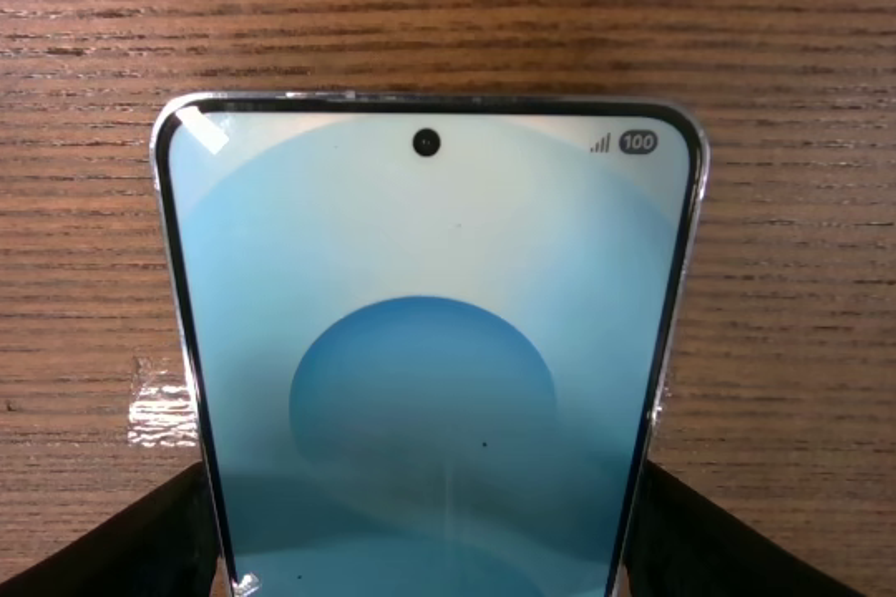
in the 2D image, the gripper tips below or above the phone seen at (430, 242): below
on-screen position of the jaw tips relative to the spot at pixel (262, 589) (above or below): above
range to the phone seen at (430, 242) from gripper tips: 5.0 centimetres
